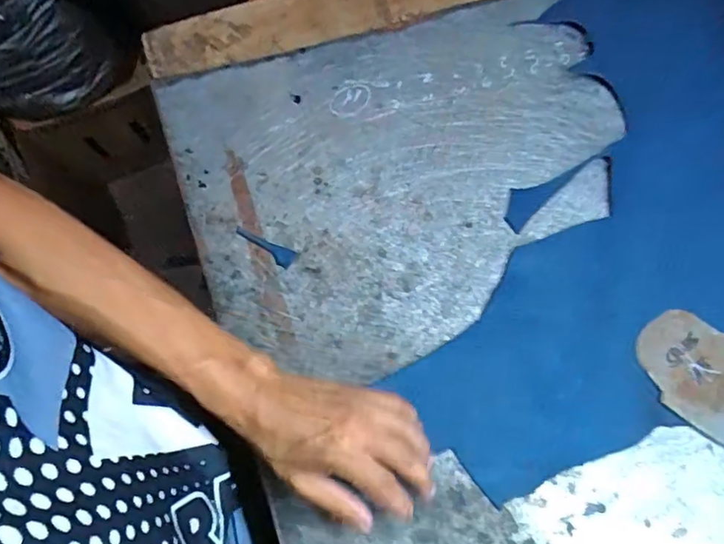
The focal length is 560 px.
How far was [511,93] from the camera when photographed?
0.590 meters

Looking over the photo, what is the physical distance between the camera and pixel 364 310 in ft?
1.654

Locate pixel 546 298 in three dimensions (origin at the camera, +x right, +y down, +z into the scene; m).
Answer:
(0.166, 0.024, 0.490)

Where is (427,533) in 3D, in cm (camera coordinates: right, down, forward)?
(5.3, 20.9, 42.9)

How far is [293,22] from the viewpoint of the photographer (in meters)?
0.613

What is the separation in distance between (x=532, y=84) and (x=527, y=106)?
31 millimetres

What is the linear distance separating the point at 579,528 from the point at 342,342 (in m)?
0.250

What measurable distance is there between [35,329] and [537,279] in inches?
15.18

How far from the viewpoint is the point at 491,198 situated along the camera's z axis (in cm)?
54.0

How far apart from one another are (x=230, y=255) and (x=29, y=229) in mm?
184

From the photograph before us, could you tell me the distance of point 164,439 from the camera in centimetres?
38.2

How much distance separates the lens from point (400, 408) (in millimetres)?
417

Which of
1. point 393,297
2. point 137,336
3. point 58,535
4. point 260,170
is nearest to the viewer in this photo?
point 58,535

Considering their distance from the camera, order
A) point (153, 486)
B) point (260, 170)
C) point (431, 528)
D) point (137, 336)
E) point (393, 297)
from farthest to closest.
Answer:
point (260, 170)
point (393, 297)
point (431, 528)
point (137, 336)
point (153, 486)

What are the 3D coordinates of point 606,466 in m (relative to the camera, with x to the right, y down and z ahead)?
(0.204, 0.163, 0.444)

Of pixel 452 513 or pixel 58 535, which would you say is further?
pixel 452 513

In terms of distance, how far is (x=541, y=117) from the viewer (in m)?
0.574

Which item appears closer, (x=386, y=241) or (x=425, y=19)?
(x=386, y=241)

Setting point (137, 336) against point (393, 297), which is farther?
point (393, 297)

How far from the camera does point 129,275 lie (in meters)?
0.395

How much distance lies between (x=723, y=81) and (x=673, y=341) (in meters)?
0.283

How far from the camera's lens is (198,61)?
619 mm

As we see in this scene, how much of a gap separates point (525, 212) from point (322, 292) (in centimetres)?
20.8
